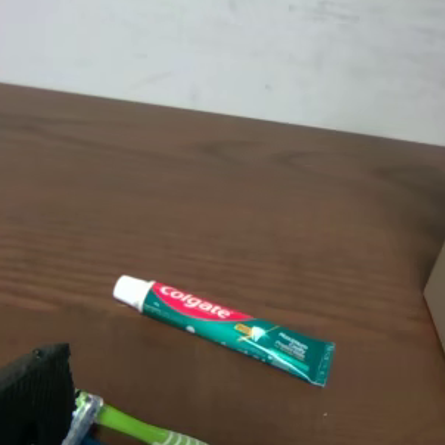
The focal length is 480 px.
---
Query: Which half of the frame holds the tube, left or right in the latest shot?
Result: right
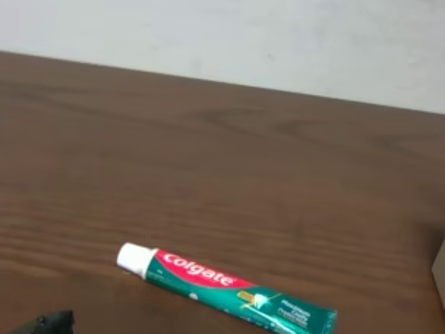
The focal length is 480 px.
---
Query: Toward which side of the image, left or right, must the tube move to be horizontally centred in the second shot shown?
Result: left
